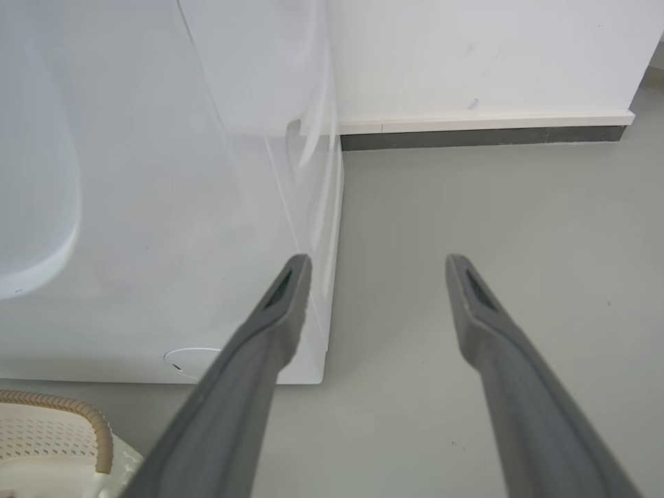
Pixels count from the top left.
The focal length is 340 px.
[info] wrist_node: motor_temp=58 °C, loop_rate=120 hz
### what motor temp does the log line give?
58 °c

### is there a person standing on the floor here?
no, there's nobody in view.

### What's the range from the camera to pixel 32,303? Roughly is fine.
32 centimetres

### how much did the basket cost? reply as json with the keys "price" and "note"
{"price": null, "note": "can't tell the price from a photo"}

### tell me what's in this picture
two grey gripper fingers reach out over a plain grey floor, next to a glossy white appliance-like thing, a white wall and part of a cream basket with a tan rim.

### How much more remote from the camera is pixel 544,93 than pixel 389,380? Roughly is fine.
22 centimetres

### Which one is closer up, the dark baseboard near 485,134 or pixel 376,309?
pixel 376,309

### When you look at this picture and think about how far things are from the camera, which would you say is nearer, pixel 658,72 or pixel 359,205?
pixel 359,205

